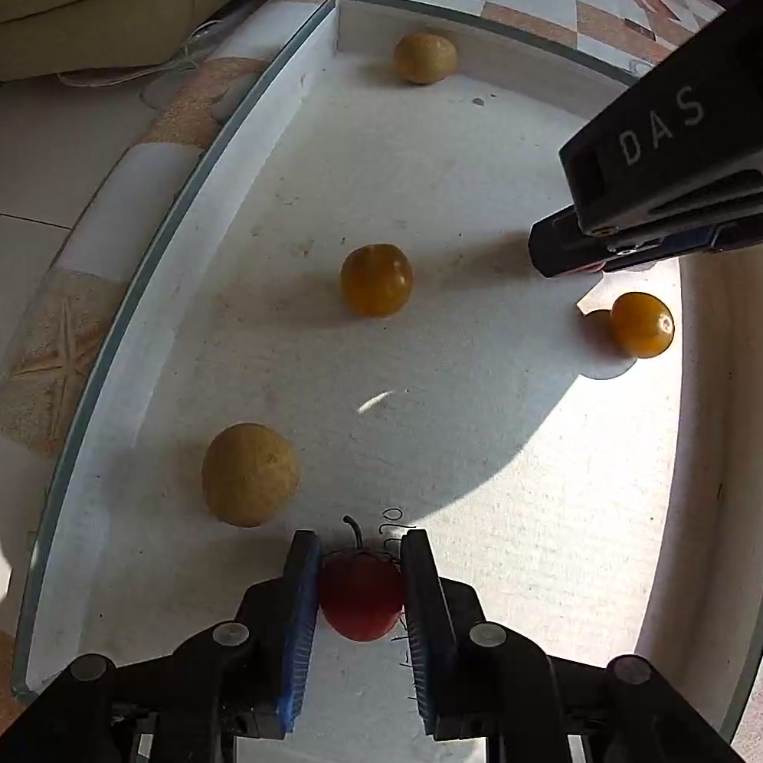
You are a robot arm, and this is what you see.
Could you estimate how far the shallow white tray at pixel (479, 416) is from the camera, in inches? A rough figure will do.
5
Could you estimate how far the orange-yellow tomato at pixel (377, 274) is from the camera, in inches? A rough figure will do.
5
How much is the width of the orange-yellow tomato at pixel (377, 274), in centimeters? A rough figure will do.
2
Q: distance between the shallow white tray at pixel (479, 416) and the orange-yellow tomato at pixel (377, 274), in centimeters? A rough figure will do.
5
